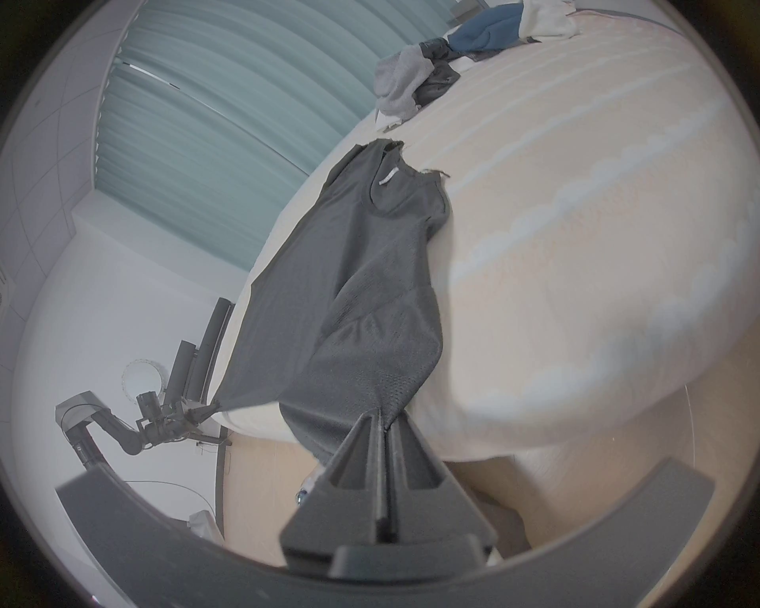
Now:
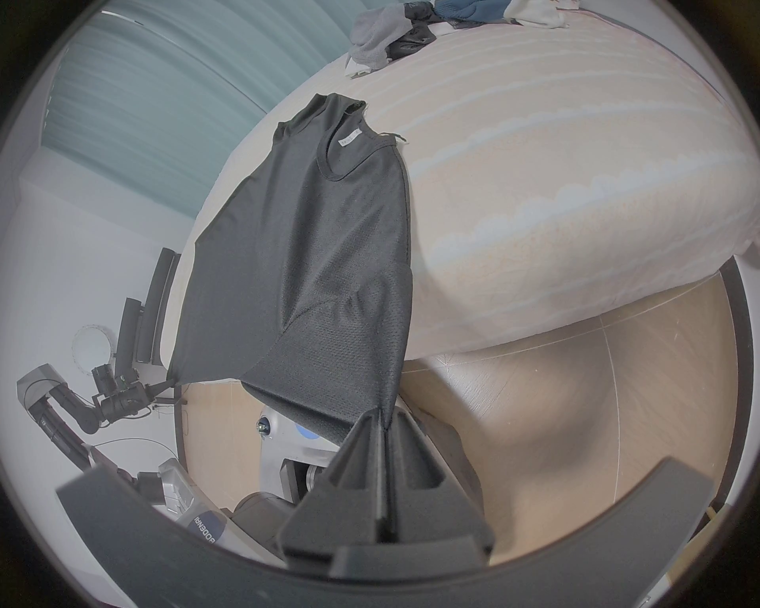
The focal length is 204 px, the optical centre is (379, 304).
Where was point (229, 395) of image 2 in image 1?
[274, 445]
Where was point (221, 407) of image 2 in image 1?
[264, 455]
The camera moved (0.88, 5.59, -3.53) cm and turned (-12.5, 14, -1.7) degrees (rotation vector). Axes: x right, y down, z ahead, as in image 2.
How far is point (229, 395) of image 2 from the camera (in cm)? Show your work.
Match in image 1: (274, 445)
Lens distortion: too large to triangulate
Depth by eye ≈ 99.9 cm
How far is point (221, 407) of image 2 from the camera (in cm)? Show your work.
Match in image 1: (264, 455)
Lens distortion: too large to triangulate
Depth by eye ≈ 102.1 cm
